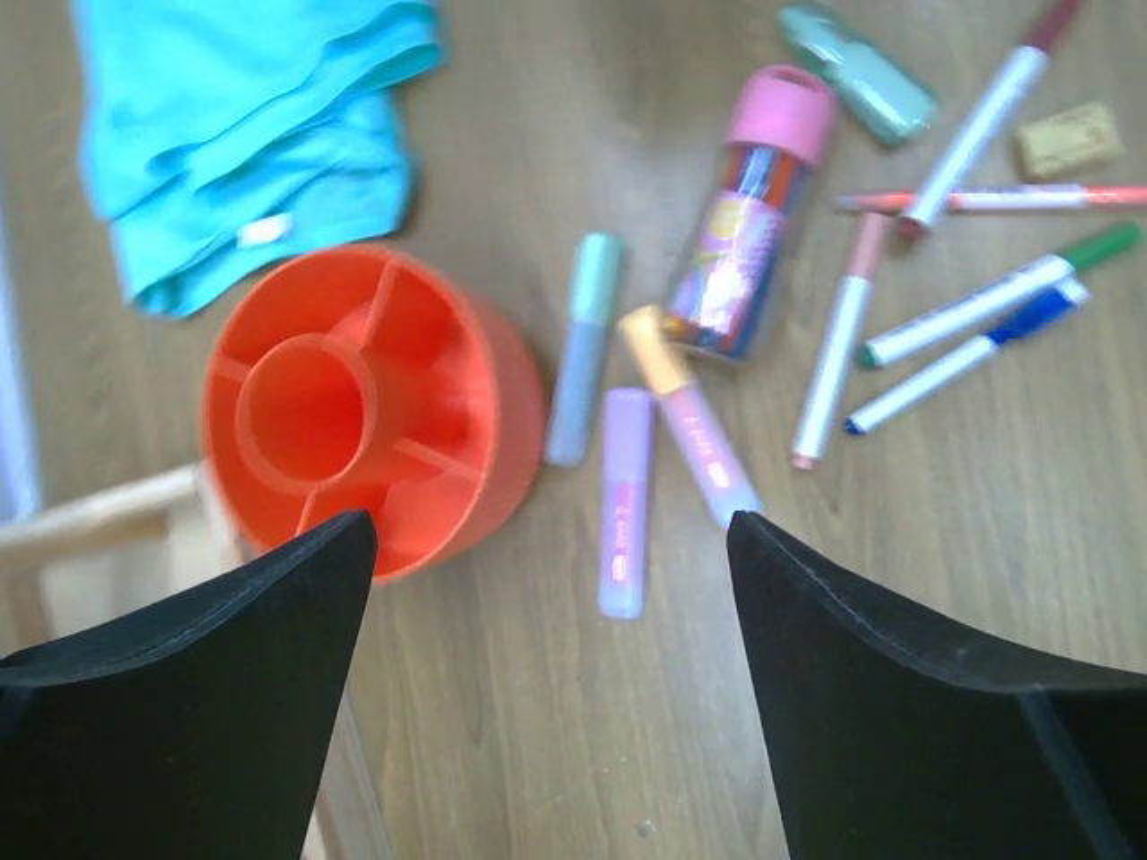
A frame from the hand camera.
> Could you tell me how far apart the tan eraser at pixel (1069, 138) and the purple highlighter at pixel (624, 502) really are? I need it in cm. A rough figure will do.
25cm
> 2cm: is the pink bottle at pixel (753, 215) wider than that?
Yes
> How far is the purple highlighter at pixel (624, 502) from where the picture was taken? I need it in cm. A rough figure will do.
35cm
